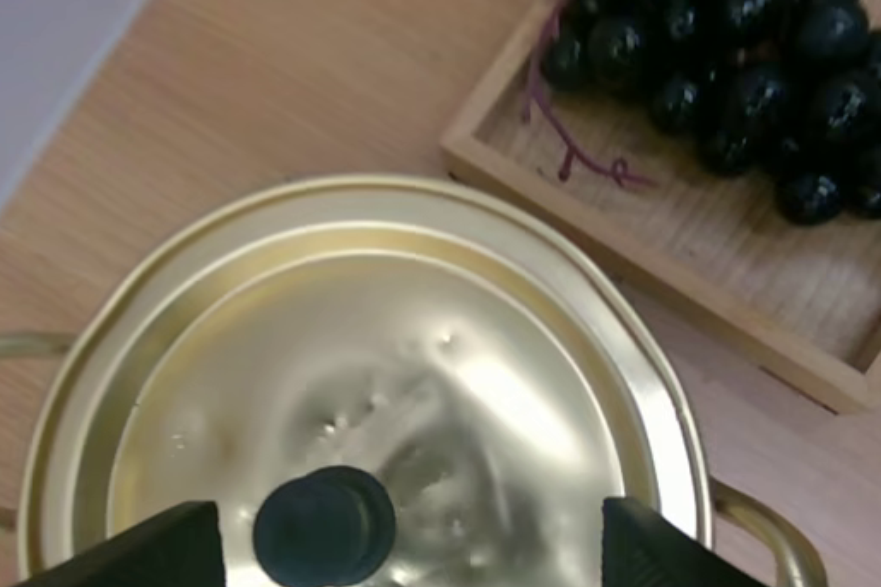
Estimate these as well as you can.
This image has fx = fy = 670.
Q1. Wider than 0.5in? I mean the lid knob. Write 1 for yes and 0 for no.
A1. 1

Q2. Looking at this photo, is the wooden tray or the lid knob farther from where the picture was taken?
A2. The wooden tray

